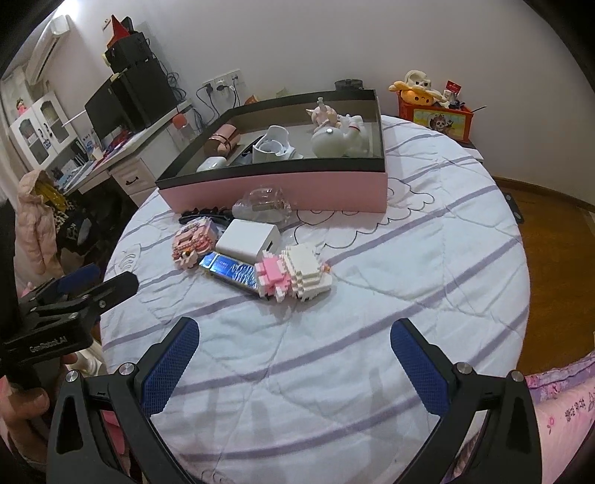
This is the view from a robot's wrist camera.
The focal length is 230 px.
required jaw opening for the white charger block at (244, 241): 2.2 inches.
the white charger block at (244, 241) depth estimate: 8.0 inches.
